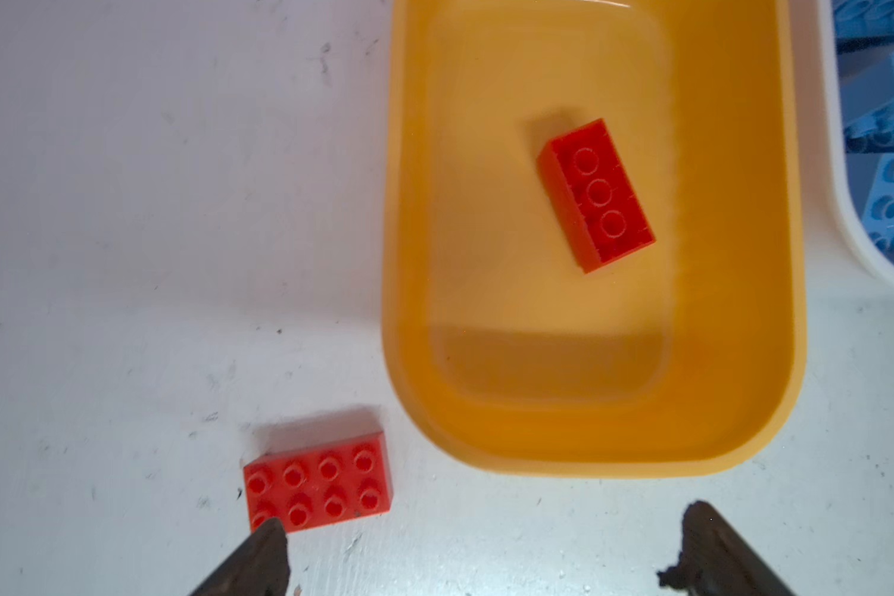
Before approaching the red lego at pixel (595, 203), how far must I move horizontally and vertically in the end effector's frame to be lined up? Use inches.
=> Right by 2.9 in / up by 1.8 in
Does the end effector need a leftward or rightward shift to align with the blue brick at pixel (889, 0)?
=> Right
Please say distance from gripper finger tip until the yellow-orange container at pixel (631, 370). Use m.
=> Roughly 0.158 m
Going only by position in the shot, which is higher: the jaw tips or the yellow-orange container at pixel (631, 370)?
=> The yellow-orange container at pixel (631, 370)
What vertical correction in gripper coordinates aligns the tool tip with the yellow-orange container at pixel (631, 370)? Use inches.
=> Down by 1.3 in
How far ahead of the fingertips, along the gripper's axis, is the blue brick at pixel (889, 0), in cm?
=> Roughly 16.6 cm
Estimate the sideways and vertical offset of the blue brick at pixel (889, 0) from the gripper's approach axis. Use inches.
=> Right by 8.3 in / up by 5.0 in
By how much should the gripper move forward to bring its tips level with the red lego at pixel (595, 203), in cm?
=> Roughly 13.8 cm
